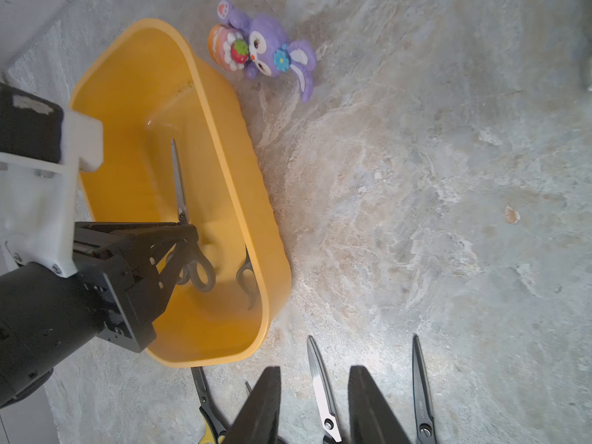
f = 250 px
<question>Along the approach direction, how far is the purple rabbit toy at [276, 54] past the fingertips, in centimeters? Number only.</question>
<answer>15.9</answer>
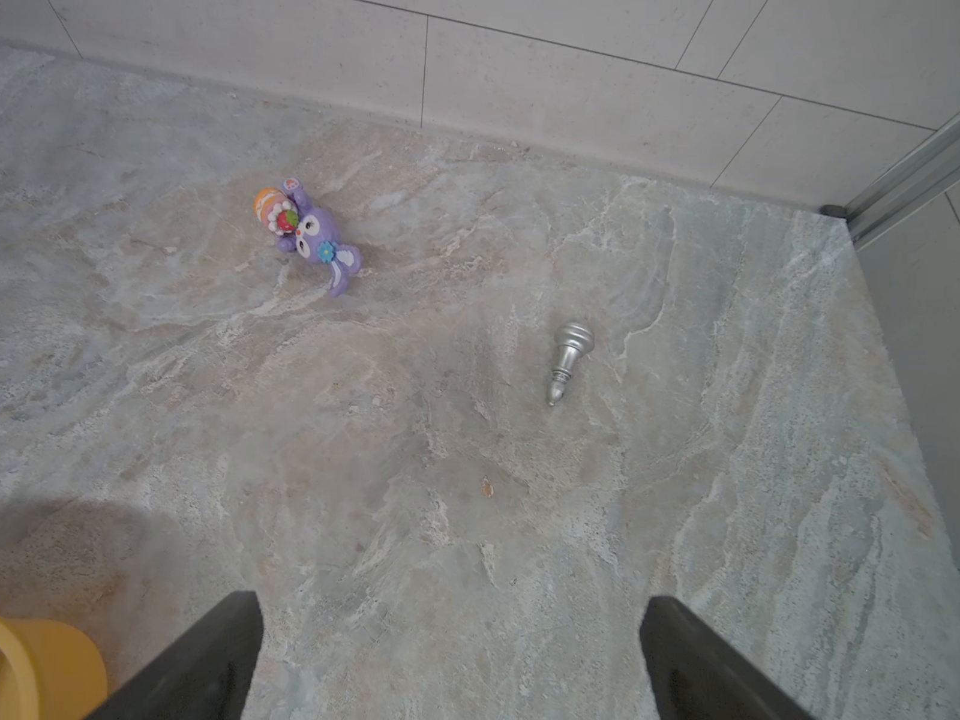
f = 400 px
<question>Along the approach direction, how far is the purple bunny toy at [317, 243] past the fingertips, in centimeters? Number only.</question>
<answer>24.1</answer>
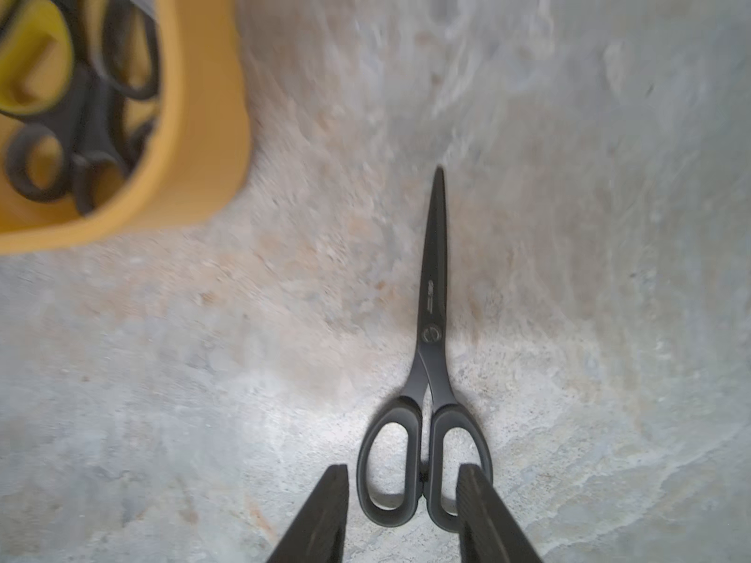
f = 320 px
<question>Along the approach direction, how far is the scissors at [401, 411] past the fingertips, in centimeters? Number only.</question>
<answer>6.0</answer>
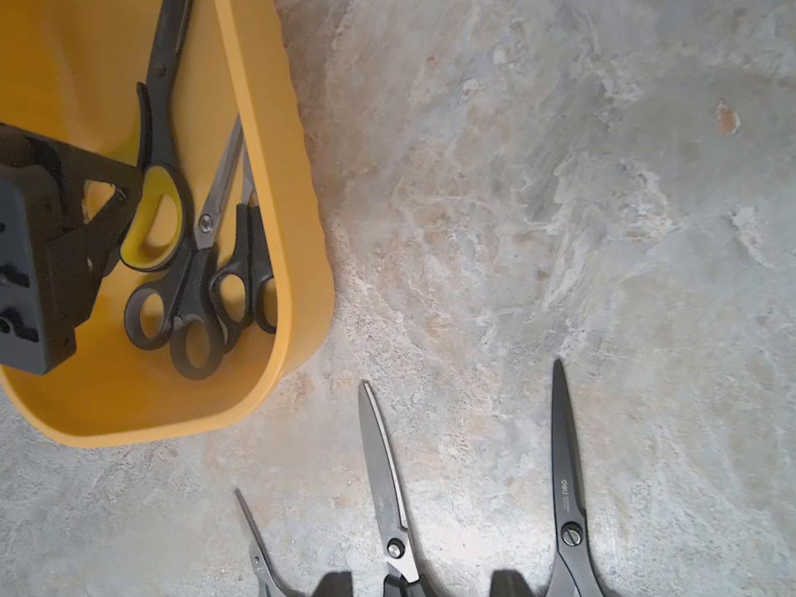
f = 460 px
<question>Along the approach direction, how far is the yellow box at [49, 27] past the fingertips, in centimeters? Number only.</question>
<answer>23.8</answer>
